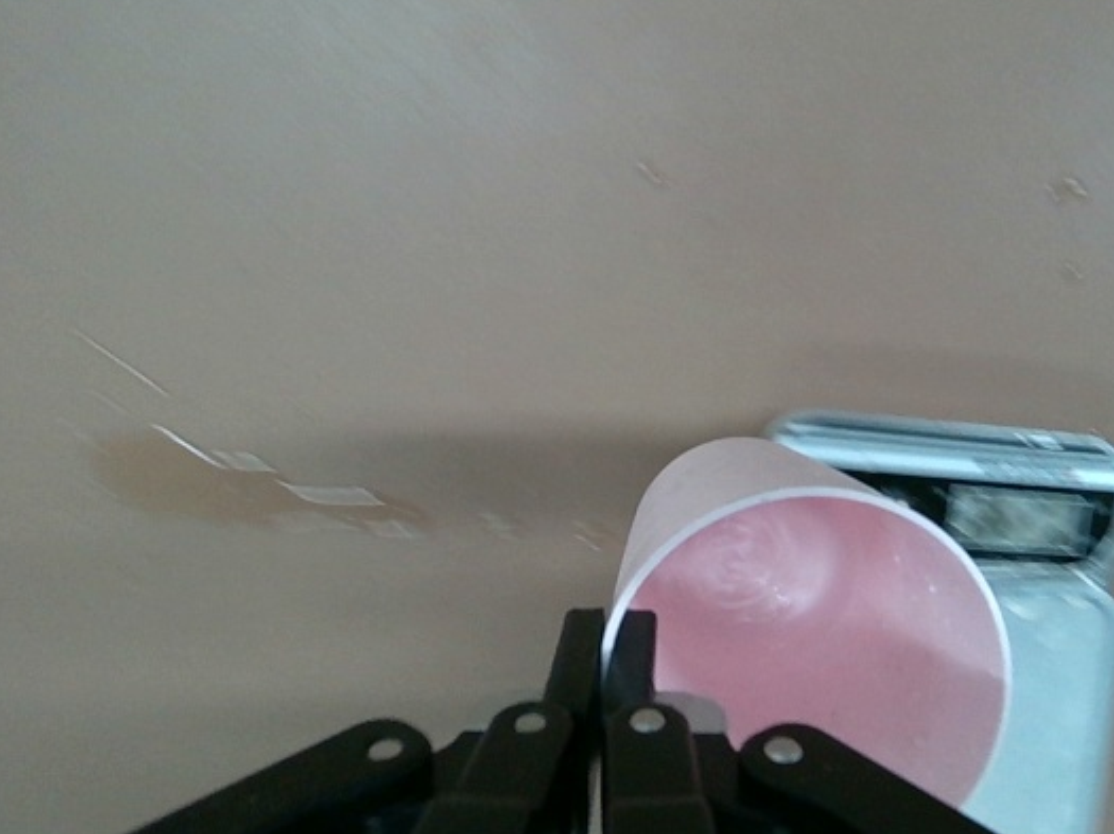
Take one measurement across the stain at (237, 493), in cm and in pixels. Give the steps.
True size ~ 10.5 cm
Opposite edges: (89, 449), (386, 538)
Size in the image = sqrt((386 - 89)**2 + (538 - 449)**2) = 310 px
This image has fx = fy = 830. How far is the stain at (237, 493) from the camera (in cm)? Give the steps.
Distance from the camera = focal length * true size / size in the image = 830 * 10.5 / 310 = 28.1 cm
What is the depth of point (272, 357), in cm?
28.6
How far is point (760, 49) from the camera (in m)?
0.29
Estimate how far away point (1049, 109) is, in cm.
31.1
